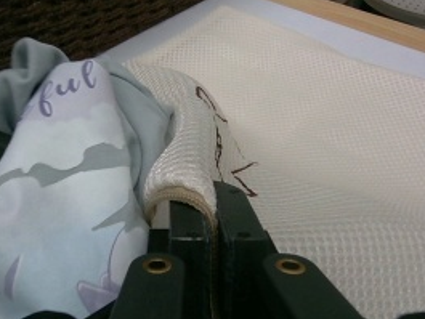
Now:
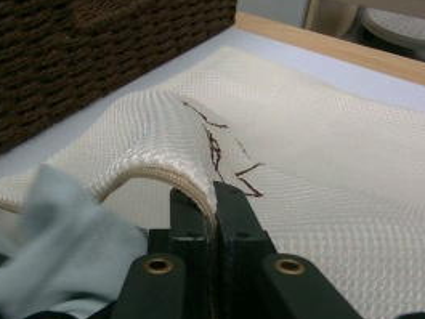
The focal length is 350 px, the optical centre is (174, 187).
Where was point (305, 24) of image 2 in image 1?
out of view
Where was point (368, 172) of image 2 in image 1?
[371, 142]
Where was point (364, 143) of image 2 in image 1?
[368, 112]
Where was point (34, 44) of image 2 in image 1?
out of view
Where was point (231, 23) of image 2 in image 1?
out of view
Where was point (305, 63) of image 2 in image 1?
[307, 27]
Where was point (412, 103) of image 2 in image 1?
[418, 72]
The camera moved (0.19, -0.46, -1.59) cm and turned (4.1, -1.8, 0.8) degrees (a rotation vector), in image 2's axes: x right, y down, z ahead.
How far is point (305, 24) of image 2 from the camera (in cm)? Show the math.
In image 1: out of view, so can't triangulate
Estimated depth ≈ 132.3 cm
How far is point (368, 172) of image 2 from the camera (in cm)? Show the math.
In image 1: (371, 142)
Lens distortion: small
With the camera's turn undone = (371, 142) rotated by (-4.1, 1.8, -0.8) degrees = (384, 164)
Disparity in x = 384 - 368 = 16 px
Pixels from centre = 384 - 174 = 210 px
Depth = (focal length × move right - pixels from centre × move ahead) / disparity = (350 × 0.19 - 210 × (-1.59)) / 16 = (66.5 - (-333.9)) / 16 = 400.4 / 16 = 25.0 cm
